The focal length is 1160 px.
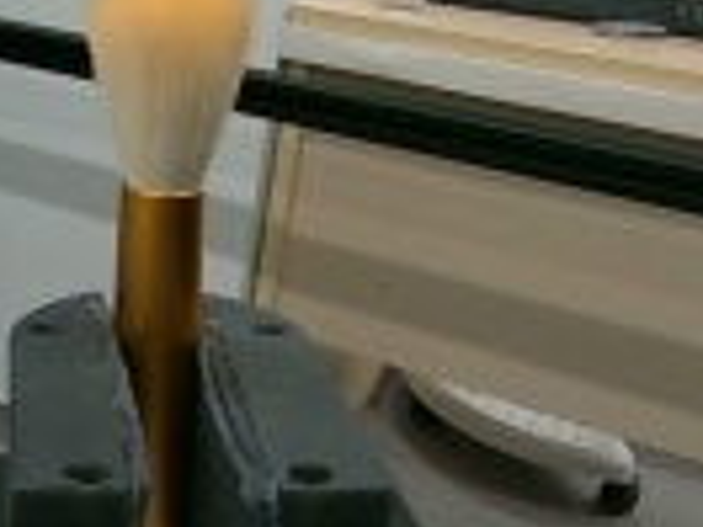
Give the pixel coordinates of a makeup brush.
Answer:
[162, 188]

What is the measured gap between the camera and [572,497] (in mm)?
1961

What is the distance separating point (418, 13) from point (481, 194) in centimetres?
22.8

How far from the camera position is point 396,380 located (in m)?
2.152

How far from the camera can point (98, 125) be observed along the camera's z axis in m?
1.556

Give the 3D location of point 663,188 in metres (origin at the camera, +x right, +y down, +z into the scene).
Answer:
(0.235, -0.057, 1.012)

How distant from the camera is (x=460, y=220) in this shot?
1.423 m

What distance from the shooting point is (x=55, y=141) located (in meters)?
1.585

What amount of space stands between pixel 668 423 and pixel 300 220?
478mm

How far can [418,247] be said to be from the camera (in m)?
1.455

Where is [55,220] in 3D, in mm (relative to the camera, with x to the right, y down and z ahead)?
(-416, -63, 1610)

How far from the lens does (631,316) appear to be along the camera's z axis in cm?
138.5

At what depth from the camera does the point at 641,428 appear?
1419 millimetres

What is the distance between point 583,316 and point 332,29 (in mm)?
429
